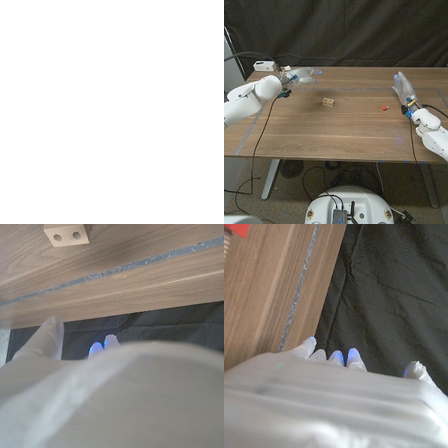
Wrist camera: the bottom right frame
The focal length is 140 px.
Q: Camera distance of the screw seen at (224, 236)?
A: 102 mm
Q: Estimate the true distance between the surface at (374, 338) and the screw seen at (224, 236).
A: 486 mm
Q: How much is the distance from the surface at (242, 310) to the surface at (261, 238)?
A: 70 mm
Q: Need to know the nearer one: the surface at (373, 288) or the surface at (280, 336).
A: the surface at (280, 336)
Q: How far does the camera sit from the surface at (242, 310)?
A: 152 mm
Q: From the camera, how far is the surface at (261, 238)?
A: 150 mm
